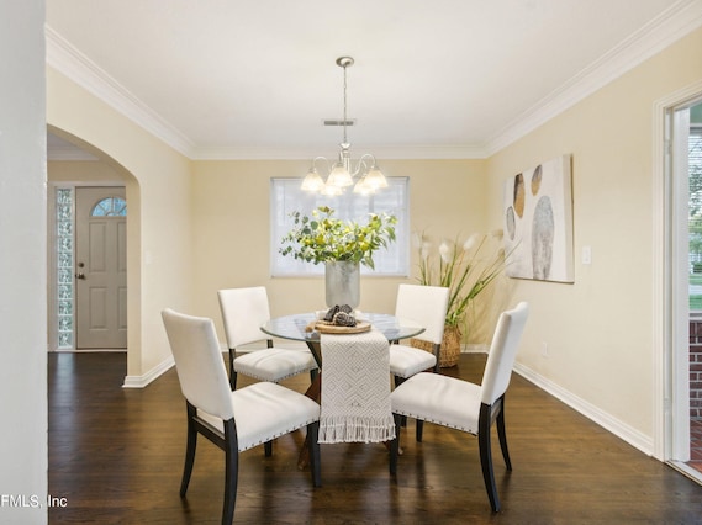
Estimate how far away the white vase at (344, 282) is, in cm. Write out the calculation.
Edges: (342, 260), (342, 305)
Actual size ~ 27.0 cm
Size in the image = 305 - 260 = 45 px
Focal length ~ 380 px
Distance = focal length * actual size / size in the image = 380 * 27.0 / 45 = 228.0 cm
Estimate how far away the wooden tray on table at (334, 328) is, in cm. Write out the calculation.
Edges: (305, 328), (371, 327)
Actual size ~ 36.1 cm
Size in the image = sqrt((371 - 305)**2 + (328 - 327)**2) = 66 px
Distance = focal length * actual size / size in the image = 380 * 36.1 / 66 = 207.8 cm
